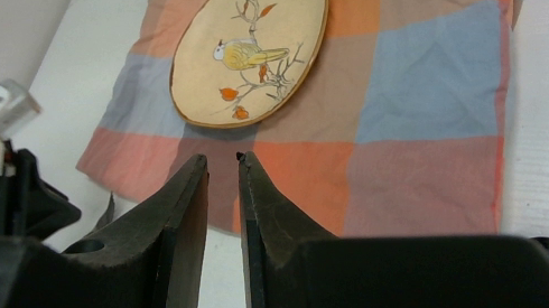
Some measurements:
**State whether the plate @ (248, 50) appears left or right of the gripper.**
right

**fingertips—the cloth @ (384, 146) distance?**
20.2 cm

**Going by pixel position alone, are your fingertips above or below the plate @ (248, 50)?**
below

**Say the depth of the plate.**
46.1 cm

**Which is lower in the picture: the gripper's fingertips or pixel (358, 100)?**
the gripper's fingertips

